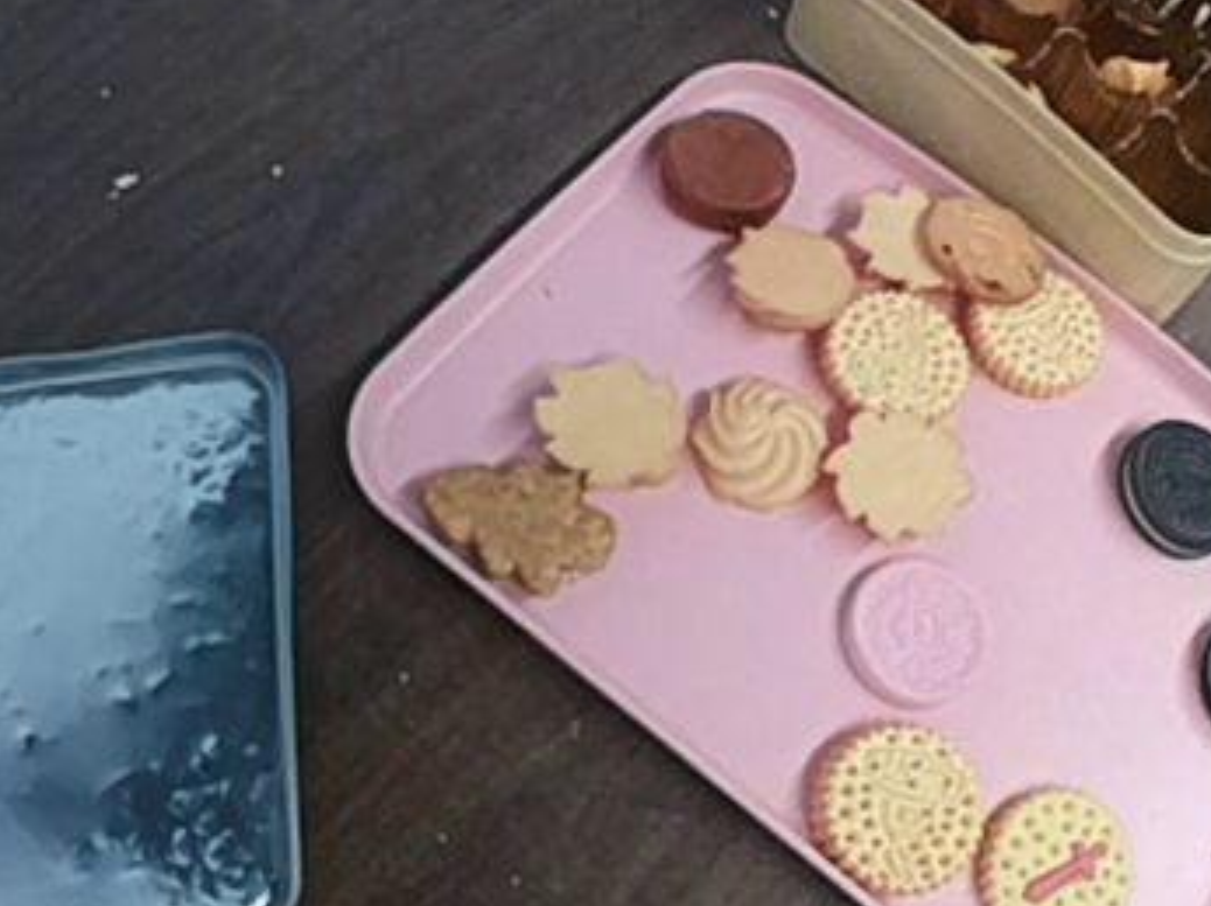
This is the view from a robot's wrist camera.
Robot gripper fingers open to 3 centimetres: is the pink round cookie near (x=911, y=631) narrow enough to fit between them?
No.
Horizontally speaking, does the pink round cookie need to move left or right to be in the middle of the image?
Left.
